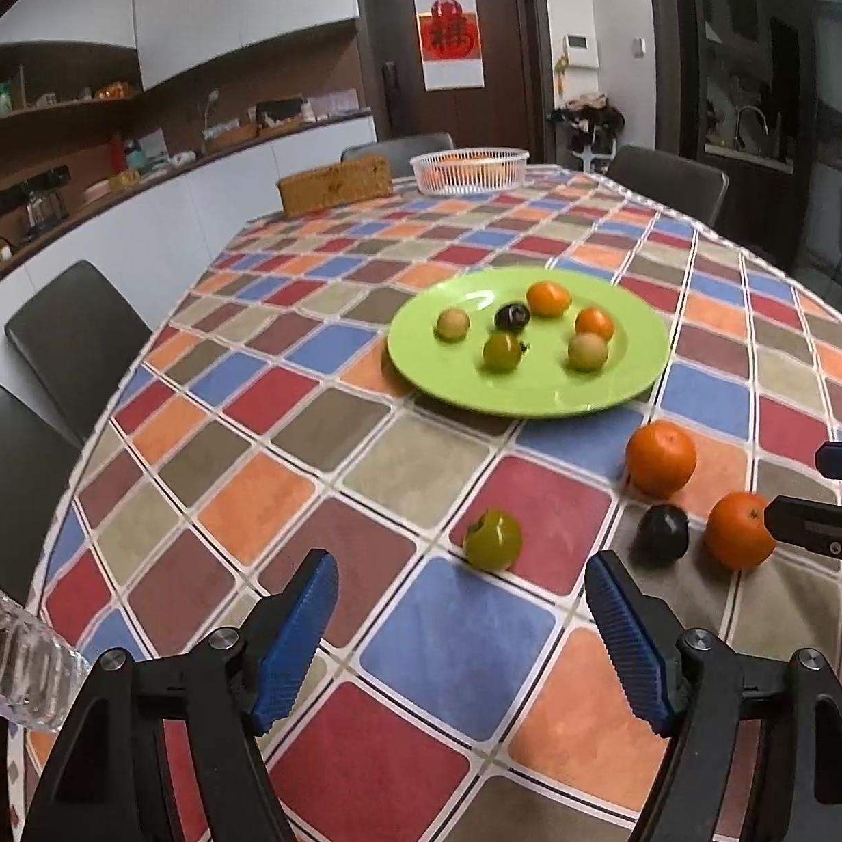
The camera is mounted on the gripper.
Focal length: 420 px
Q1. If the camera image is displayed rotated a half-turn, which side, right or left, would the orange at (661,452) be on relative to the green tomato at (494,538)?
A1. left

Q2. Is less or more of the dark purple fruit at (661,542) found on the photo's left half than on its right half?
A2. less

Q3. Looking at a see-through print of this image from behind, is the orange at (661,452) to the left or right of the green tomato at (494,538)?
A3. left

